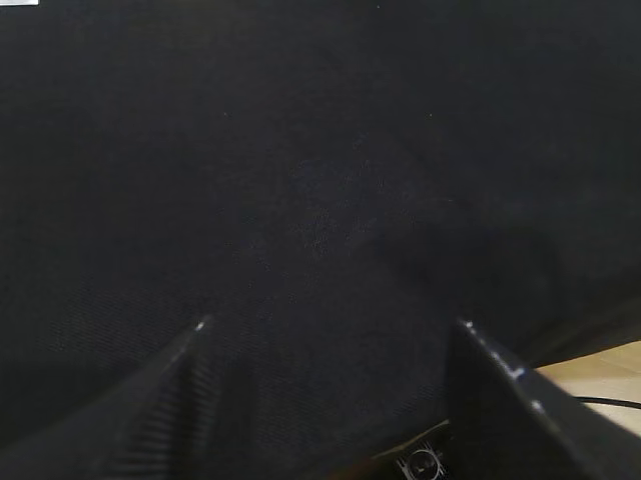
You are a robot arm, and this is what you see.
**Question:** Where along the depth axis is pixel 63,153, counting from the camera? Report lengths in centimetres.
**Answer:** 32.9cm

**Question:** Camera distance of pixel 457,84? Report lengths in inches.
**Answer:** 15.7in

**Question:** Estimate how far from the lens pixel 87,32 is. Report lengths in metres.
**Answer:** 0.389m

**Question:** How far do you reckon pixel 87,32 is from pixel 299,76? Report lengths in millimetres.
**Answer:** 170mm

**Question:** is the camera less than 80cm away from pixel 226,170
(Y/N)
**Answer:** Y

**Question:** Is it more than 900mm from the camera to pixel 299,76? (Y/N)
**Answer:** N

